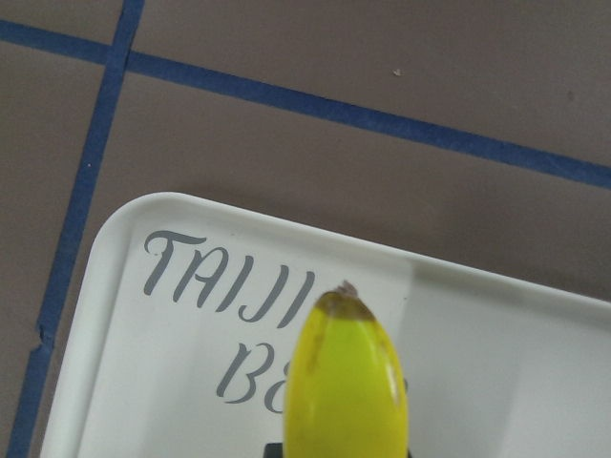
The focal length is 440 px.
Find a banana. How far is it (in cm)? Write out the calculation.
Position in the image: (345, 395)
Edge pixels: (289, 369), (401, 369)
Size in the image = 401 - 289 = 112 px
Real size ≈ 3.6 cm
Distance = focal length * real size / size in the image = 440 * 3.6 / 112 = 14.1 cm
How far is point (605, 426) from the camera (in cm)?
19.1
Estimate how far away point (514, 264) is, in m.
0.197
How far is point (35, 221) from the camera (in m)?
0.206
